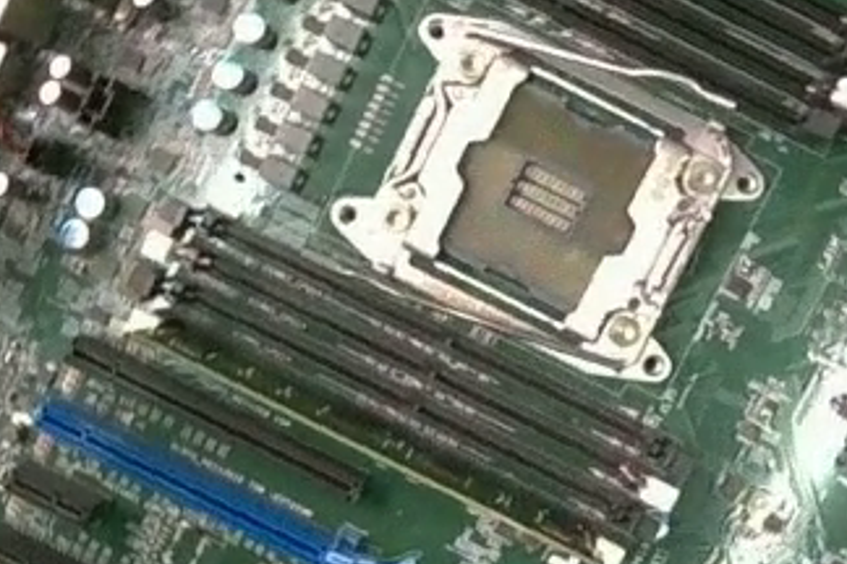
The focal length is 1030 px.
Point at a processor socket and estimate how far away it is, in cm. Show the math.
Position in the image: (545, 202)
Endpoints: (410, 124), (688, 257)
Apparent span = √((688 - 410)² + (257 - 124)²) = 308 px
True span ≈ 8.4 cm
Depth = focal length · true span / apparent span = 1030 · 8.4 / 308 = 28.1 cm
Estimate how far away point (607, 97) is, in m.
0.281
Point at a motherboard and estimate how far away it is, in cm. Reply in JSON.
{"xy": [450, 254], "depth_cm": 28.4}
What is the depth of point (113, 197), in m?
0.290
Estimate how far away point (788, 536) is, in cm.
29.0
